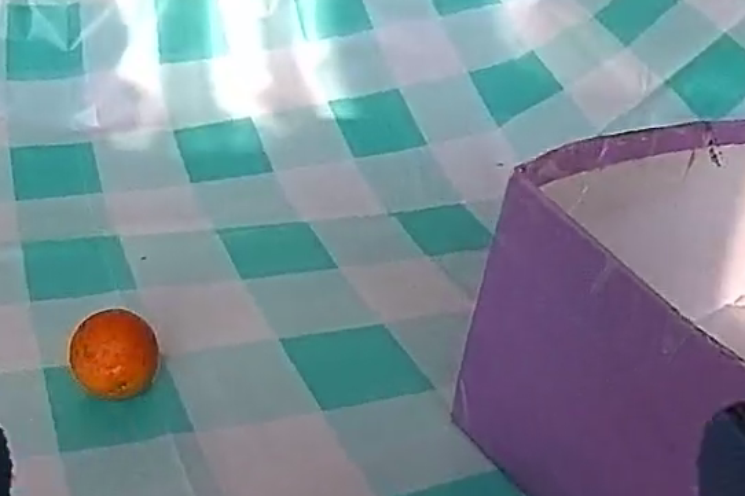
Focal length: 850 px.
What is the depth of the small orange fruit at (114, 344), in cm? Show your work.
Real size ≈ 3.7 cm
Endpoints: (114, 309), (114, 399)
Size in the image = 399 - 309 = 90 px
Depth = focal length * real size / size in the image = 850 * 3.7 / 90 = 34.9 cm
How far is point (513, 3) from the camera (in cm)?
67.4
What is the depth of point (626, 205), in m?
0.390
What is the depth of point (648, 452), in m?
0.250
